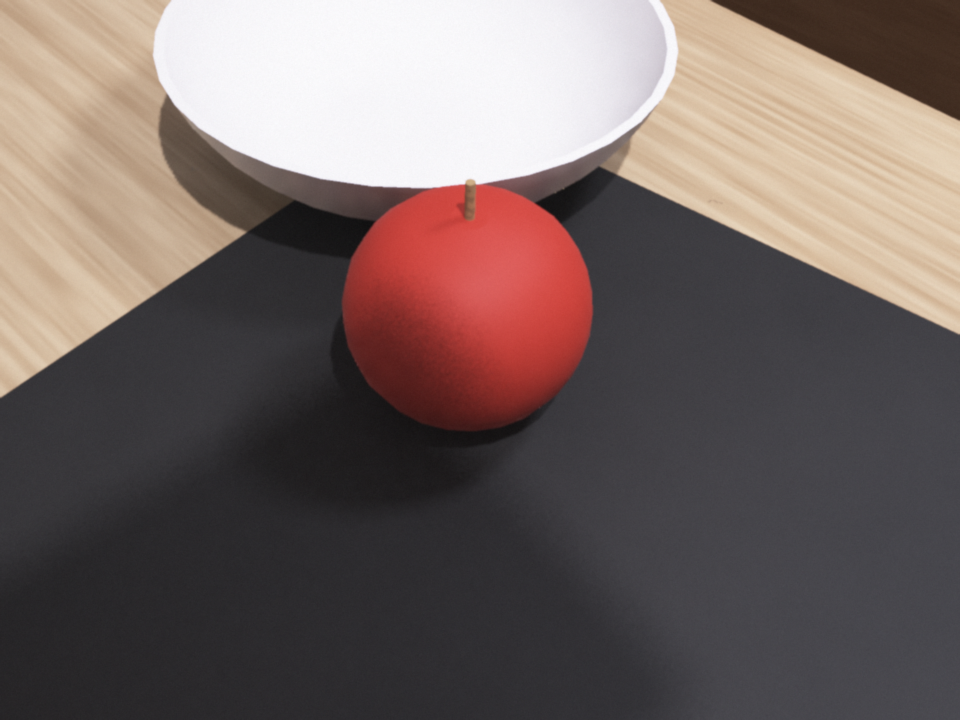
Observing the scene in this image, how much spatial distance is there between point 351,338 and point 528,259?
0.048 m

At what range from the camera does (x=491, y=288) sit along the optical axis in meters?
0.258

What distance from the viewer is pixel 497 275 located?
25.9cm

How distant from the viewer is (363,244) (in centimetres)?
27.6

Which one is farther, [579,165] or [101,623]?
[579,165]

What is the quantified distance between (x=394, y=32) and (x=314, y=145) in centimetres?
6.5

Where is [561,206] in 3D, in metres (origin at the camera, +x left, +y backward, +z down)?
(-0.026, -0.362, -0.048)

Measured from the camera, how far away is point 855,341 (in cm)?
32.3

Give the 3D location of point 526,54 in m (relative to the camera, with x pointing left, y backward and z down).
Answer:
(-0.016, -0.404, -0.107)

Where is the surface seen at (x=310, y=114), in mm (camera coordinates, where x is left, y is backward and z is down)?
(57, -386, -82)

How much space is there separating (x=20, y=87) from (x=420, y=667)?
26.6 centimetres

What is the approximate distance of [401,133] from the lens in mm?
381

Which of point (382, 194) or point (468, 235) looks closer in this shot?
point (468, 235)

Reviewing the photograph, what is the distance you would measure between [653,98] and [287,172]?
0.350 feet

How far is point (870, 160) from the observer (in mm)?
384

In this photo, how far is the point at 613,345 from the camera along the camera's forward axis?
32.0 centimetres

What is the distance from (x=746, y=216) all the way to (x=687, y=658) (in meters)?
0.160

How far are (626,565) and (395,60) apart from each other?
0.717 feet

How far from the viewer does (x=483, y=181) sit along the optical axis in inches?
11.86

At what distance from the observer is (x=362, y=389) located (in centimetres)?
30.6

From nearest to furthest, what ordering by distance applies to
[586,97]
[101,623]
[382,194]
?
[101,623]
[382,194]
[586,97]

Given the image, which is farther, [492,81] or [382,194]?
[492,81]

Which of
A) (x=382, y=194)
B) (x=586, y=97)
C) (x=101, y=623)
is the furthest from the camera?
(x=586, y=97)
